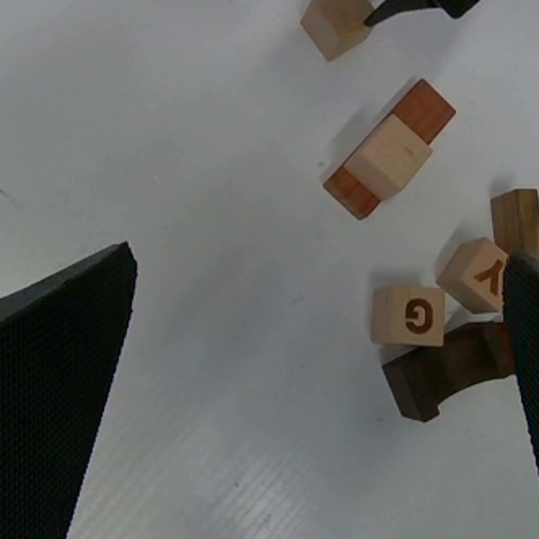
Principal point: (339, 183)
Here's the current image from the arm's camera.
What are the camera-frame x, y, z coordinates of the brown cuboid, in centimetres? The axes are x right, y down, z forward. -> (10.2, 2.3, 36.3)
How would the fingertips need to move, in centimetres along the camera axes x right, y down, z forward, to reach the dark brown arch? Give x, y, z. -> (6.5, 8.4, 19.4)
